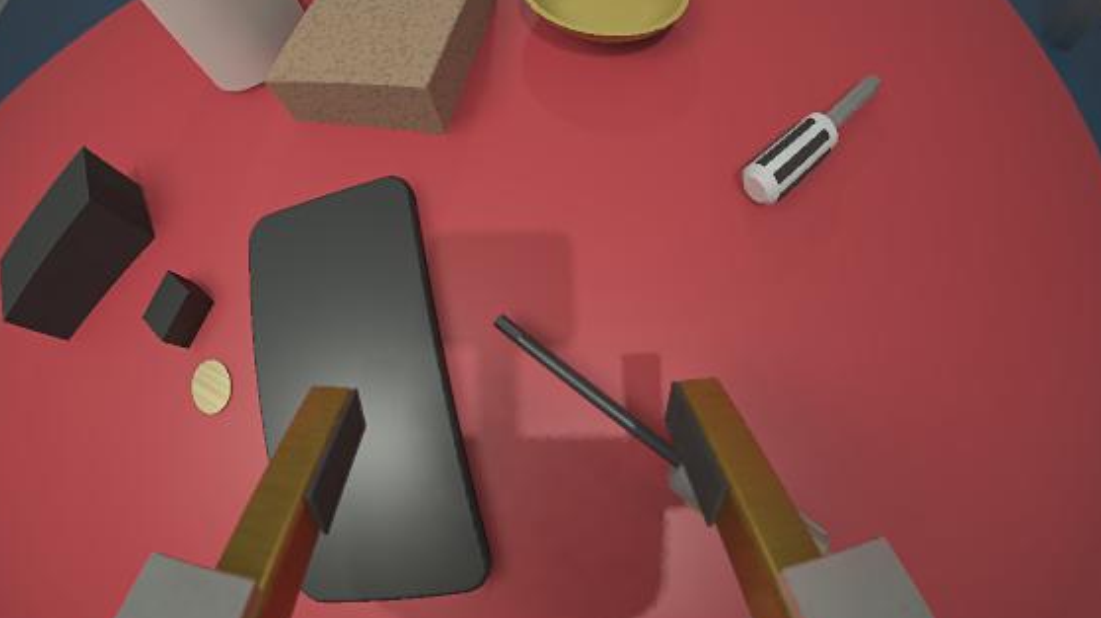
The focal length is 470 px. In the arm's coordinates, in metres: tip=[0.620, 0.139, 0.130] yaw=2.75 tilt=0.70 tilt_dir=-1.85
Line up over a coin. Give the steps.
Coin: at (212, 387)
Where the gripper would land if it went straight down: (527, 410)
Offset right in the picture ≈ -0.135 m
Offset up in the picture ≈ 0.004 m
Picture right, in the arm's axes = (cos(yaw), sin(yaw)) = (cos(2.75), sin(2.75)) = (-0.924, 0.382)
Picture up, in the arm's axes = (-sin(yaw), cos(yaw)) = (-0.382, -0.924)
Move = offset right * picture right + offset up * picture up = -0.135 * (-0.924, 0.382) + 0.004 * (-0.382, -0.924) = (0.123, -0.055) m
Target = tip + move = (0.620, 0.139) + (0.123, -0.055) = (0.743, 0.084) m
Length of the move = sqrt(0.123^2 + (-0.055)^2) = 0.135 m
Already lined up (within 0.02 m)? 0.135 >= 0.02, so no
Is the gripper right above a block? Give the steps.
Block: at (178, 310)
Where the gripper would land if it went straight down: (527, 410)
Offset right in the picture ≈ -0.144 m
Offset up in the picture ≈ 0.034 m
Picture right, in the arm's axes = (cos(yaw), sin(yaw)) = (cos(2.75), sin(2.75)) = (-0.924, 0.382)
Picture up, in the arm's axes = (-sin(yaw), cos(yaw)) = (-0.382, -0.924)
Move = offset right * picture right + offset up * picture up = -0.144 * (-0.924, 0.382) + 0.034 * (-0.382, -0.924) = (0.120, -0.086) m
Target = tip + move = (0.620, 0.139) + (0.120, -0.086) = (0.740, 0.053) m
Length of the move = sqrt(0.120^2 + (-0.086)^2) = 0.148 m
Lined up (within 0.02 m)? 0.148 >= 0.02, so no
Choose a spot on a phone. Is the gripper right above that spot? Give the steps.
Phone: at (383, 342)
Where the gripper would land if it went straight down: (527, 410)
Offset right in the picture ≈ -0.050 m
Offset up in the picture ≈ 0.024 m
Picture right, in the arm's axes = (cos(yaw), sin(yaw)) = (cos(2.75), sin(2.75)) = (-0.924, 0.382)
Picture up, in the arm's axes = (-sin(yaw), cos(yaw)) = (-0.382, -0.924)
Move = offset right * picture right + offset up * picture up = -0.050 * (-0.924, 0.382) + 0.024 * (-0.382, -0.924) = (0.037, -0.041) m
Target = tip + move = (0.620, 0.139) + (0.037, -0.041) = (0.657, 0.098) m
Length of the move = sqrt(0.037^2 + (-0.041)^2) = 0.055 m
Lined up (within 0.02 m)? 0.055 >= 0.02, so no
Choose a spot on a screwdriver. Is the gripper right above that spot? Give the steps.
Screwdriver: at (802, 147)
Where the gripper would land if it went straight down: (527, 410)
Offset right in the picture ≈ 0.114 m
Offset up in the picture ≈ 0.091 m
Picture right, in the arm's axes = (cos(yaw), sin(yaw)) = (cos(2.75), sin(2.75)) = (-0.924, 0.382)
Picture up, in the arm's axes = (-sin(yaw), cos(yaw)) = (-0.382, -0.924)
Move = offset right * picture right + offset up * picture up = 0.114 * (-0.924, 0.382) + 0.091 * (-0.382, -0.924) = (-0.140, -0.041) m
Target = tip + move = (0.620, 0.139) + (-0.140, -0.041) = (0.480, 0.098) m
Length of the move = sqrt((-0.140)^2 + (-0.041)^2) = 0.146 m
Lined up (within 0.02 m)? 0.146 >= 0.02, so no
